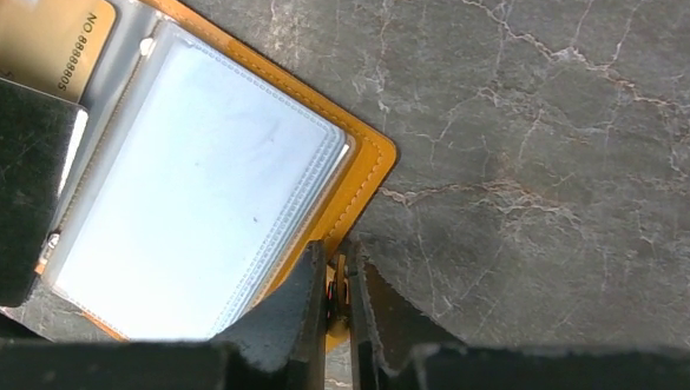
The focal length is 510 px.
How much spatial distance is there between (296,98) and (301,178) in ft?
0.08

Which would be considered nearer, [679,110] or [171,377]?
[171,377]

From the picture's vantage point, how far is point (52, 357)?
3.3cm

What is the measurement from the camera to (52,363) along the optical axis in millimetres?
33

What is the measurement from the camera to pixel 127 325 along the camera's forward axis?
0.17m

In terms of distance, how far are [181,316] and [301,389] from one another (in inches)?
4.36

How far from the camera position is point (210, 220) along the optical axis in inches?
6.19

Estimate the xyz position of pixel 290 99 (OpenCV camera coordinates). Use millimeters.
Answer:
(-16, -28, 147)

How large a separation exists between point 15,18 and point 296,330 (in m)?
0.14

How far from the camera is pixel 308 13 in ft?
0.47

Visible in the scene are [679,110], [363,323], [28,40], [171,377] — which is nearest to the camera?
[171,377]

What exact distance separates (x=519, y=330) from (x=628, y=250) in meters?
0.04

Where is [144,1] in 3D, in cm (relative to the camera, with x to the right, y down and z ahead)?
(-6.0, -5.8, 15.1)

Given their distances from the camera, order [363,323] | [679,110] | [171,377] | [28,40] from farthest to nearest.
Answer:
[28,40], [679,110], [363,323], [171,377]

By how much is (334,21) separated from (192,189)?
0.07 m

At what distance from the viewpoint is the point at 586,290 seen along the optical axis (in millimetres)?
146

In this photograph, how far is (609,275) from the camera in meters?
0.14

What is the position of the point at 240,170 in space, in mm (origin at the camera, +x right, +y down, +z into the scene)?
(-31, -7, 153)

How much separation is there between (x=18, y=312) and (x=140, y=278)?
0.185ft

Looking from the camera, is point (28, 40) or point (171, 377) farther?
point (28, 40)

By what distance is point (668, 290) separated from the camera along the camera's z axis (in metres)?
0.14

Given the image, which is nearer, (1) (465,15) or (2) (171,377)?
(2) (171,377)

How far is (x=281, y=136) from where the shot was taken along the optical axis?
149mm
